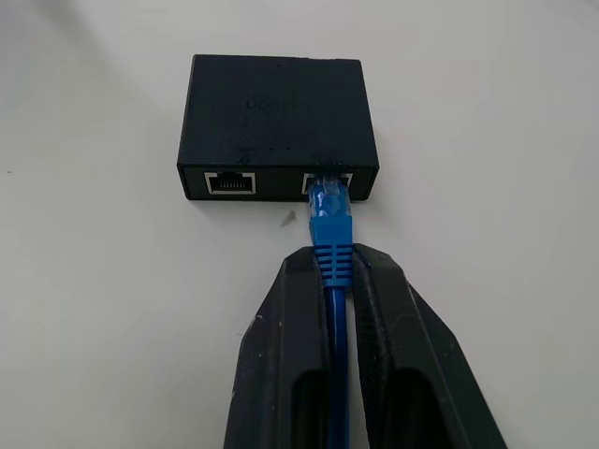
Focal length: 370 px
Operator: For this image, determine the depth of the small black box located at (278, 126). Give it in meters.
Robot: 0.103
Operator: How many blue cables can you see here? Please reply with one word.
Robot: One
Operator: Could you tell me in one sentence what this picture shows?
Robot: A dark gripper holds a blue network cable whose clear plug is at a port on a black box resting on a plain white surface.
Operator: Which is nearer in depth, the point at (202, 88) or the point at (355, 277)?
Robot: point at (355, 277)
